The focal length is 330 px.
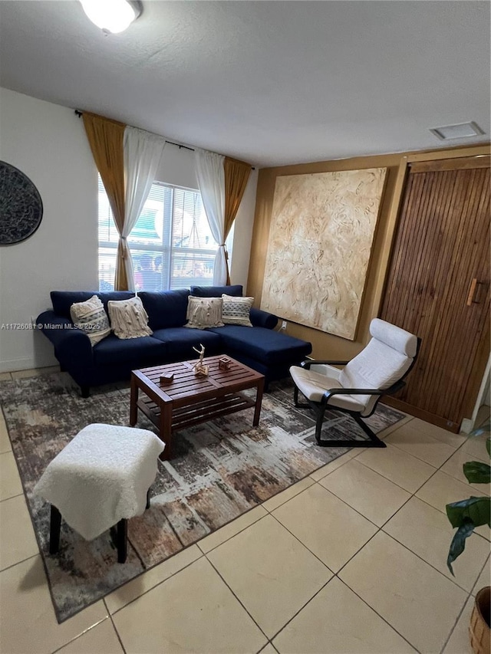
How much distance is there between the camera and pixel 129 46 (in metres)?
1.92

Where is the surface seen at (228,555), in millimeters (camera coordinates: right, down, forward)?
(-85, 1124, 1635)

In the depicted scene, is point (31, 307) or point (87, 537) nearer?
point (87, 537)

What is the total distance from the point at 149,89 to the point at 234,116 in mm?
716

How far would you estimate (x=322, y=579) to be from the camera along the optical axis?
1.57 metres

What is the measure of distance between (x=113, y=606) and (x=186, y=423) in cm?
114

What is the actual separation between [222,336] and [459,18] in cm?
302

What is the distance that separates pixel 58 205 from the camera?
3.27 m

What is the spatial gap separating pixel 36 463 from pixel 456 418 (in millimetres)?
3391

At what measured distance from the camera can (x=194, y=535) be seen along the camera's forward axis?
1714 mm

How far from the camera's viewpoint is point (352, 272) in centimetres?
371

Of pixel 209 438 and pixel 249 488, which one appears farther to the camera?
pixel 209 438

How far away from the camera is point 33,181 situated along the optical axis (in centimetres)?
309

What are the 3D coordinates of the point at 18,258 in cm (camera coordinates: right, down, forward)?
(-215, -64, 314)

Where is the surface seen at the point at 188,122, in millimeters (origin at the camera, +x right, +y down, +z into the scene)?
(-535, -1919, 3115)

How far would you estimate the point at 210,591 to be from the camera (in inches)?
57.6

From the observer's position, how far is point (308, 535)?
179 cm

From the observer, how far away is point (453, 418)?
3.08 metres

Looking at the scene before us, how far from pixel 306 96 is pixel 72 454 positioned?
2608mm

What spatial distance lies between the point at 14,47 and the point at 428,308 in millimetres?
3717

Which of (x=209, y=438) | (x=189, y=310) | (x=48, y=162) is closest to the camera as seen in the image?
(x=209, y=438)

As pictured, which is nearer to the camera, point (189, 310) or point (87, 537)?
point (87, 537)

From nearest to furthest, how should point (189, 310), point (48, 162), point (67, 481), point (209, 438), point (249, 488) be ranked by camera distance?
point (67, 481), point (249, 488), point (209, 438), point (48, 162), point (189, 310)
